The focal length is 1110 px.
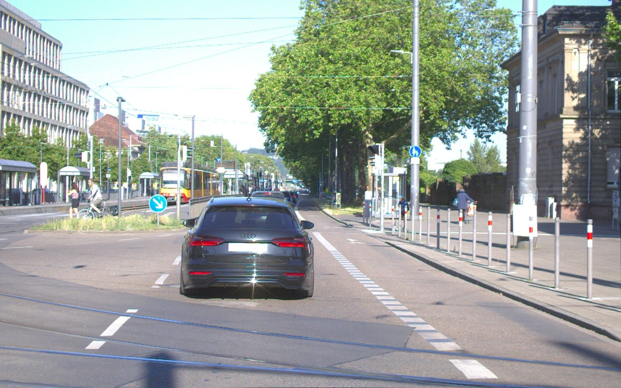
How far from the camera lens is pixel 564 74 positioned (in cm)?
6000

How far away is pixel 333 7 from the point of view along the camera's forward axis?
261 feet

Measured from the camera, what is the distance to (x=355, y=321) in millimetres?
12904

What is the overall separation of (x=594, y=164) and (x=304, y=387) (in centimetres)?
5076

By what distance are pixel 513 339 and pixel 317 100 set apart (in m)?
60.7

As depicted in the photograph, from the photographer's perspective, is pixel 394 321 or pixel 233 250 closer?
pixel 394 321

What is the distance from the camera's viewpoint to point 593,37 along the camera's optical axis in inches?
2240

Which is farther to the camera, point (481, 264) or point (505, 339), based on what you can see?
point (481, 264)

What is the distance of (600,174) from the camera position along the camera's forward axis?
56.9m

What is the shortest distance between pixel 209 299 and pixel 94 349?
5.05m

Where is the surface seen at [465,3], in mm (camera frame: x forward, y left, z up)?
(77258, -10942, 12937)

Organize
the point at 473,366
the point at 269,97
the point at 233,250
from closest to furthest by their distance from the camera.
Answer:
the point at 473,366
the point at 233,250
the point at 269,97

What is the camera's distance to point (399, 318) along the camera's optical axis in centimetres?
1338

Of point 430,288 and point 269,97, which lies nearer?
point 430,288

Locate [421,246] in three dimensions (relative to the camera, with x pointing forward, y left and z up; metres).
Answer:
(31.67, -3.23, -1.60)

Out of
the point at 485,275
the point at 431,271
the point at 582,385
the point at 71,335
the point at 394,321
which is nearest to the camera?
the point at 582,385

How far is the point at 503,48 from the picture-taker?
7480 cm

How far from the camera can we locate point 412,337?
37.6 feet

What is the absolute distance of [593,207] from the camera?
2242 inches

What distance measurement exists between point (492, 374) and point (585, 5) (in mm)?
57182

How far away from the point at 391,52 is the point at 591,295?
59168mm

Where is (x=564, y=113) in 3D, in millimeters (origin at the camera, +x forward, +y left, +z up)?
(60335, -13928, 4125)

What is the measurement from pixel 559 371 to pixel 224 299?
6.91 metres
